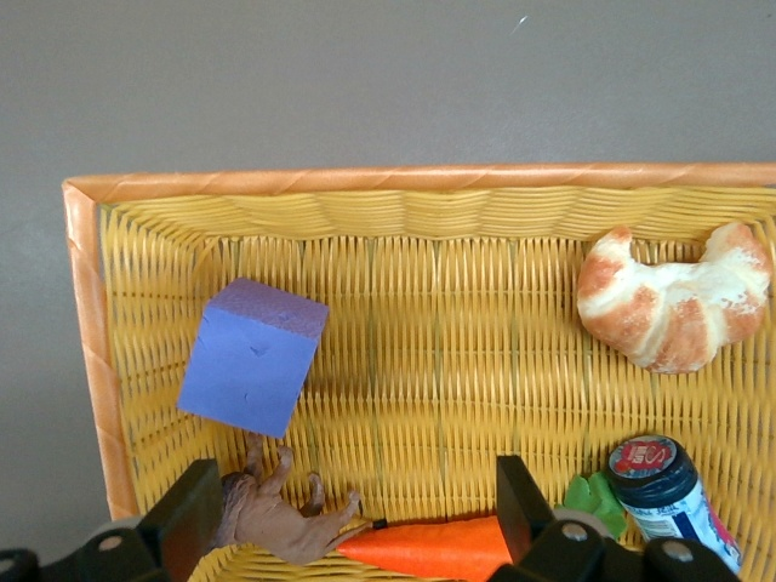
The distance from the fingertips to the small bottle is twenty-one centimetres.
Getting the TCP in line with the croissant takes seventeen centimetres right and five centimetres up.
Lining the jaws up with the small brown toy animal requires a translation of six centimetres left and nine centimetres down.
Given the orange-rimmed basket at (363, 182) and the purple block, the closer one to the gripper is the purple block.
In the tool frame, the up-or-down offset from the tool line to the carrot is twelve centimetres down.
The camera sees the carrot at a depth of thirty centimetres.
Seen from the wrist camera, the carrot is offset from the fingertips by three centimetres right.
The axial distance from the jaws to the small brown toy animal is ten centimetres.
